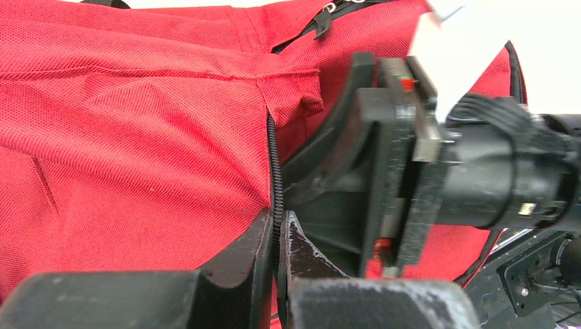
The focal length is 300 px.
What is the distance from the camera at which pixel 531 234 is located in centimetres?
37.8

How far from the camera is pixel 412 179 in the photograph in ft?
0.380

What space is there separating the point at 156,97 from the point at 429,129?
139 millimetres

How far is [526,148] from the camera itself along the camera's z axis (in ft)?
0.407

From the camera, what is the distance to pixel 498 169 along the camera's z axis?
0.126m

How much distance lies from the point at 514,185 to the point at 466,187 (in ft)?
0.065

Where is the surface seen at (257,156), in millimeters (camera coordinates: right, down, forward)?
(-19, -5, 161)

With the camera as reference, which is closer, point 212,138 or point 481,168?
point 481,168

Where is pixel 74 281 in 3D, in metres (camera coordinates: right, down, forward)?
(-0.024, 0.013, 0.032)

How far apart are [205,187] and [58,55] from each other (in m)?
0.107

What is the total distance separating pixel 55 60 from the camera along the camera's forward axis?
15.8 cm

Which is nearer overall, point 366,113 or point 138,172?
point 366,113

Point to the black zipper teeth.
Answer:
[273,157]

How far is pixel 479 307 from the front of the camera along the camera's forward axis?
1.182ft

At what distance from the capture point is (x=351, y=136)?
116 mm

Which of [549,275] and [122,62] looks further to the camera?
[549,275]

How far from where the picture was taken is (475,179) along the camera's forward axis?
0.413 feet
